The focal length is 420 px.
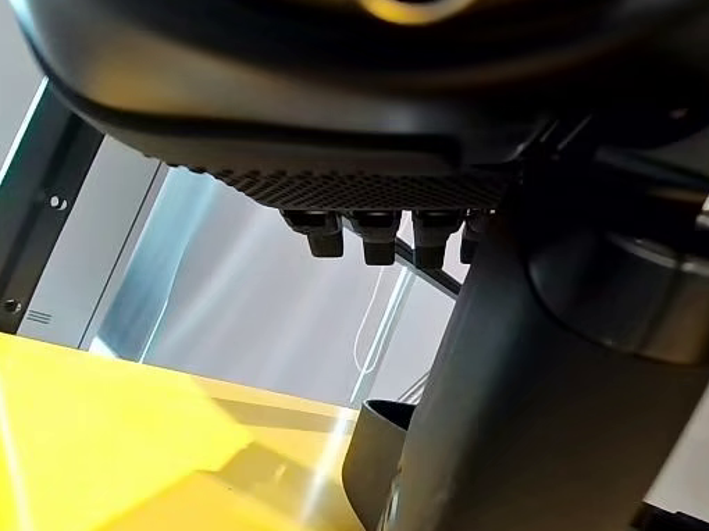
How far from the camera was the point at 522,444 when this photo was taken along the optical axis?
0.057m

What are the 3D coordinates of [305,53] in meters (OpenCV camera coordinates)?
(-0.005, -0.024, 0.051)

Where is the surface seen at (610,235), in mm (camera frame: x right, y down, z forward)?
(31, -4, 48)

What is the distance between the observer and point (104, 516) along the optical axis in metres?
0.128

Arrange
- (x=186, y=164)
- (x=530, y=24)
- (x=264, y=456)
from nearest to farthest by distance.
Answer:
1. (x=530, y=24)
2. (x=186, y=164)
3. (x=264, y=456)

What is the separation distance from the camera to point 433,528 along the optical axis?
0.243 feet

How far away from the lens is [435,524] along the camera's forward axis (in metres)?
0.073

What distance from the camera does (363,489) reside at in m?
0.173

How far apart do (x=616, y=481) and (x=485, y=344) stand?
2.7cm

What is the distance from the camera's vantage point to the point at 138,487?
0.496 feet

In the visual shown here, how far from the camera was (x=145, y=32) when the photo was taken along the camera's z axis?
54 millimetres

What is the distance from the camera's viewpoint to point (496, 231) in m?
0.059

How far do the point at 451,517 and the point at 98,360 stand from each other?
0.314 metres

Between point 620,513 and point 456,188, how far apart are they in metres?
0.056

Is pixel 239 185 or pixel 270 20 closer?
pixel 270 20

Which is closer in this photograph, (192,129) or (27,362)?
(192,129)

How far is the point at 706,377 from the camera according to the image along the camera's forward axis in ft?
0.158

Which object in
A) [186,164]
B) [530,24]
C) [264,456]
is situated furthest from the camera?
[264,456]

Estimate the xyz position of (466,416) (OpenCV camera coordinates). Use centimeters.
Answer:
(1.8, 2.4, 6.4)

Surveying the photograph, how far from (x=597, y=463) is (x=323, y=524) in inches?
5.11

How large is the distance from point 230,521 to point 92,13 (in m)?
0.146

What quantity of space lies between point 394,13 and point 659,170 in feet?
0.122
